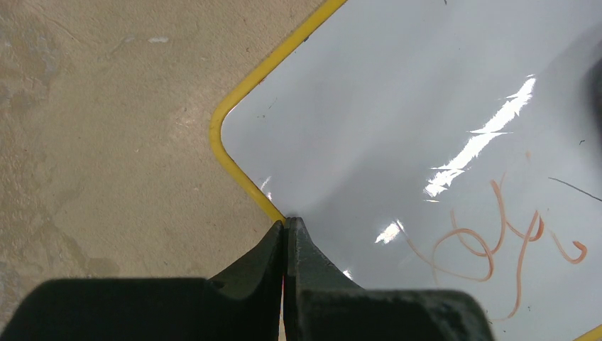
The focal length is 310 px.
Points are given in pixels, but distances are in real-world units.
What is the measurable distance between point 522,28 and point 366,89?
0.226ft

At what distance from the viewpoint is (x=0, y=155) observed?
158 mm

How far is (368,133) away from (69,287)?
0.12 meters

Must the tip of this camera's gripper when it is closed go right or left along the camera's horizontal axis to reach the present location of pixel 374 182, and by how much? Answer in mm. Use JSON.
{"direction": "right", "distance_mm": 41}

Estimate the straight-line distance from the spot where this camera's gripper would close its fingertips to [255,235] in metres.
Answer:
0.02

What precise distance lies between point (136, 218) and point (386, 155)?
133 millimetres

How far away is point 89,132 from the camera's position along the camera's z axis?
0.500ft

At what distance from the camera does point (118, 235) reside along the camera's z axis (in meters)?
0.16

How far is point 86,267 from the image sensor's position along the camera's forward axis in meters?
0.17

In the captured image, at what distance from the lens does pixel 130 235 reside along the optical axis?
16.4cm

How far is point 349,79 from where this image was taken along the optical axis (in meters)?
0.14

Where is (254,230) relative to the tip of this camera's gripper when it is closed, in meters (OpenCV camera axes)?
(-0.019, 0.005, 0.010)

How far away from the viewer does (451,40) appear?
130mm

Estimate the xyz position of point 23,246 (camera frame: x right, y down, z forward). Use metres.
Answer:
(-0.159, 0.041, 0.170)

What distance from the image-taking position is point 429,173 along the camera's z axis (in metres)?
0.14

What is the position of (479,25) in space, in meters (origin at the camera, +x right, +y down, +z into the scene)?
(0.074, -0.062, 0.128)

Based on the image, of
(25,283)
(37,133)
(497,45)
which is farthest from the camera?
(25,283)

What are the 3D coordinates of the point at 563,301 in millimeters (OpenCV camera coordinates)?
(131, 65, 154)

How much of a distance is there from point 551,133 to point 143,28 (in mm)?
192

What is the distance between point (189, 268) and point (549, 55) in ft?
0.66

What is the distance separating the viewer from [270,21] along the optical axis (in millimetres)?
135

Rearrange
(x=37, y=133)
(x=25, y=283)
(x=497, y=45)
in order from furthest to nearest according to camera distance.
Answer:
(x=25, y=283) > (x=37, y=133) > (x=497, y=45)

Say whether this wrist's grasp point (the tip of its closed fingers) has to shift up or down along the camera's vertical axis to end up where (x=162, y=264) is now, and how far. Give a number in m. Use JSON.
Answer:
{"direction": "down", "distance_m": 0.026}

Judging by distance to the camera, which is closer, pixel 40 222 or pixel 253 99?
pixel 253 99

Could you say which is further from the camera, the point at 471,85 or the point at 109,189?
the point at 109,189

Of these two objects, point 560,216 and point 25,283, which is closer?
point 560,216

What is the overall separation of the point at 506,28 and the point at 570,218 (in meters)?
0.09
